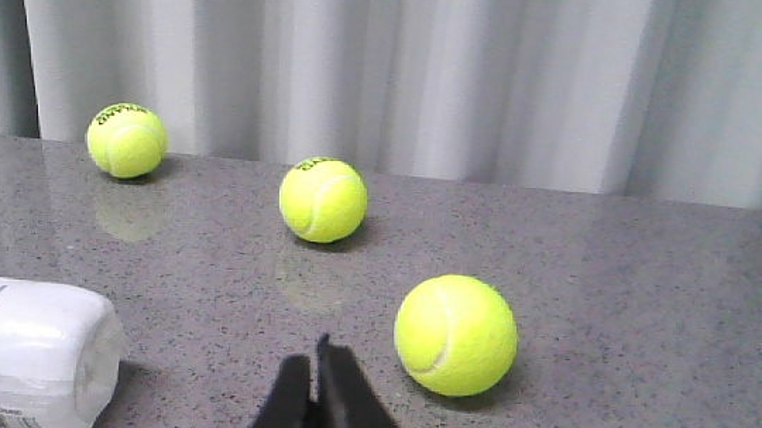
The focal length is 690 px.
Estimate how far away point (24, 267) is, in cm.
49.3
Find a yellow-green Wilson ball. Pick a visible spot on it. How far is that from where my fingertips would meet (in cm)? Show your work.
Where the fingertips would meet: pixel (323, 403), depth ≈ 11.7 cm
Yellow-green Wilson ball: pixel (456, 328), depth ≈ 36.5 cm
Ahead = object depth − fingertip depth = 36.5 − 11.7 = 24.8 cm
Right of the fingertips ≈ 7.6 cm
Down from the fingertips ≈ 2.9 cm
Straight-line distance = √(ahead² + right² + down²) = √(24.8² + 7.6² + 2.9²) = 26.1 cm
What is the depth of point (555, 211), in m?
0.62
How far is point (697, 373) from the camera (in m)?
0.42
